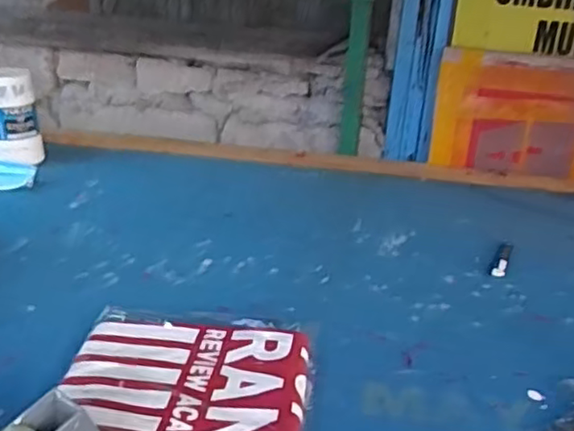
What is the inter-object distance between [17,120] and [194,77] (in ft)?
1.605

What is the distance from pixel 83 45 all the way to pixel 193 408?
1.218m

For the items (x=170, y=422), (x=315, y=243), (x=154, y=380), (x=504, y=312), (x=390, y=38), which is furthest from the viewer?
(x=390, y=38)

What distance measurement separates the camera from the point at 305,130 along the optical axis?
5.070 ft

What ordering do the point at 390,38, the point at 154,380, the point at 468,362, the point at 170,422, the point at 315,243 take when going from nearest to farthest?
the point at 170,422, the point at 154,380, the point at 468,362, the point at 315,243, the point at 390,38

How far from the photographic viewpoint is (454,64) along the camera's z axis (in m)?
1.397

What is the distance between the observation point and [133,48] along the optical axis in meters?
1.563

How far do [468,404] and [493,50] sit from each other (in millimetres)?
939

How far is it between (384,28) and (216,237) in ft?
2.496

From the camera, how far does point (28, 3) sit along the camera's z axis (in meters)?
1.590

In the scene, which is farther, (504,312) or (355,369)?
(504,312)

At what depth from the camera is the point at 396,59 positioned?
1.486 meters

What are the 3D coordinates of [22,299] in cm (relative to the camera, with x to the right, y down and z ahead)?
(-32.1, 10.3, 77.7)

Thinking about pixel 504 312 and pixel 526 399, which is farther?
pixel 504 312

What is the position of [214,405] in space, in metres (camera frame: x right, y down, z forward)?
(-0.068, 0.179, 0.591)

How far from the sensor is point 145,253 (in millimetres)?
911

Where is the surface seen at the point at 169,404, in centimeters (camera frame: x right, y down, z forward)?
(-11.0, 17.8, 59.0)

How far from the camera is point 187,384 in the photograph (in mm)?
618

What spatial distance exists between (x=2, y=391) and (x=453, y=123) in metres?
1.104

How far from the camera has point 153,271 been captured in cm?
86.4

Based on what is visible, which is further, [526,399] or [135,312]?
[135,312]

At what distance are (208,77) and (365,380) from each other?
1054 millimetres

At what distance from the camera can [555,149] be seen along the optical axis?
1.380 meters
